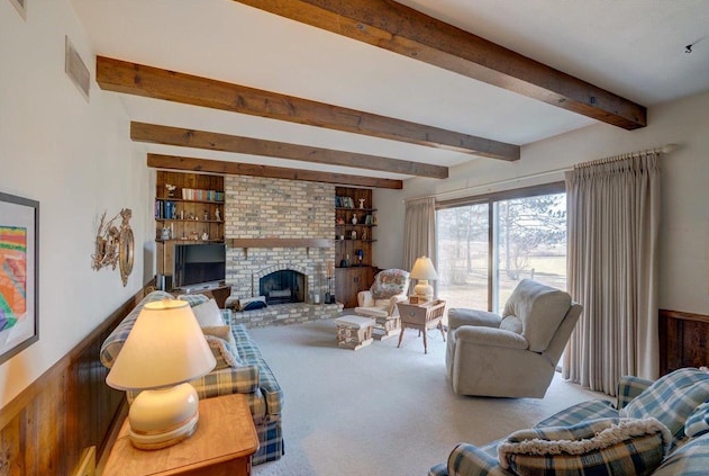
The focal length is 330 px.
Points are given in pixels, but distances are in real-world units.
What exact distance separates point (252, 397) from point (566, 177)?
11.7 feet

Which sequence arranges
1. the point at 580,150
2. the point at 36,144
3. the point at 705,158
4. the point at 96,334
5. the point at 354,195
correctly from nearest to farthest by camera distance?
the point at 36,144, the point at 96,334, the point at 705,158, the point at 580,150, the point at 354,195

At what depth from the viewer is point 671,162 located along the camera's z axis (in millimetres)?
2777

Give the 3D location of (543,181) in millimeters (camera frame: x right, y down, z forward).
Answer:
(2164, -644, 3815)

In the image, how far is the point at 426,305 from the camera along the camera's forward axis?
4.20 meters

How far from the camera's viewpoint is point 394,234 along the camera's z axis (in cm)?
654

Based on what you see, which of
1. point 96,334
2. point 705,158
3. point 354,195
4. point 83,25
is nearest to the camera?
point 83,25

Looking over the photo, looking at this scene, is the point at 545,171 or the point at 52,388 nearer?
the point at 52,388

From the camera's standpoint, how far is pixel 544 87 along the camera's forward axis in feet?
7.14

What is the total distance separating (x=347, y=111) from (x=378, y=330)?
322cm

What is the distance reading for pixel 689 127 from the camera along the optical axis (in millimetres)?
2676

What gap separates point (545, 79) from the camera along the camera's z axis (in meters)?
2.18

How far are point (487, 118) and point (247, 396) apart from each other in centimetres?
306

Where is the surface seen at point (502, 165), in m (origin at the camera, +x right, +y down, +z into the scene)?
(1.92, -0.93, 4.31)

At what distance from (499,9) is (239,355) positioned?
2.90 m

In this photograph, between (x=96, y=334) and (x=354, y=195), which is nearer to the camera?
(x=96, y=334)

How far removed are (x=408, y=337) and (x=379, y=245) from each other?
8.18 feet

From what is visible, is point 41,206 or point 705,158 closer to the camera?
point 41,206

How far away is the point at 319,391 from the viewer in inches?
122

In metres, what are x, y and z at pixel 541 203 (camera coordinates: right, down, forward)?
(2.20, -0.41, 3.93)

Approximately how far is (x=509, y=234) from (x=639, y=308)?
1.63m

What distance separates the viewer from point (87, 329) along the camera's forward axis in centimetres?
199

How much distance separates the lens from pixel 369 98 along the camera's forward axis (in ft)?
8.99
